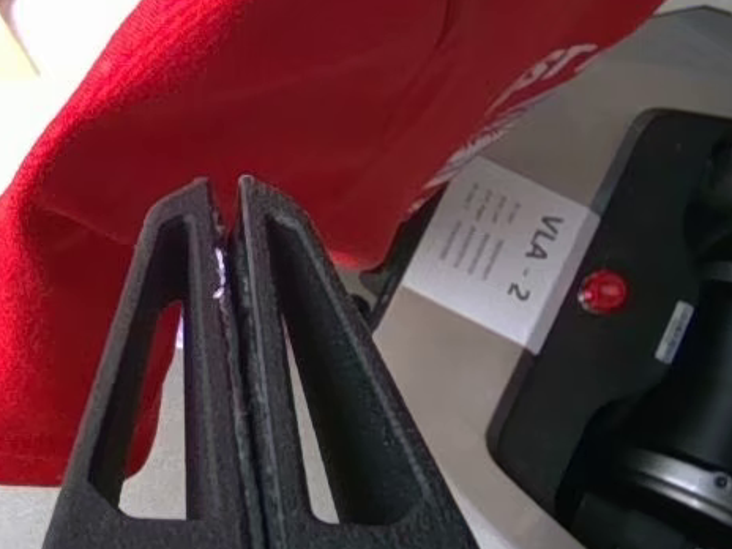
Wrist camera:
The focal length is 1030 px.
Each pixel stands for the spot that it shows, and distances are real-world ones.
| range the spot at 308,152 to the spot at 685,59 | 0.621 m |
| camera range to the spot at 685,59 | 0.757 m |
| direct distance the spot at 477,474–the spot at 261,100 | 0.550 m |
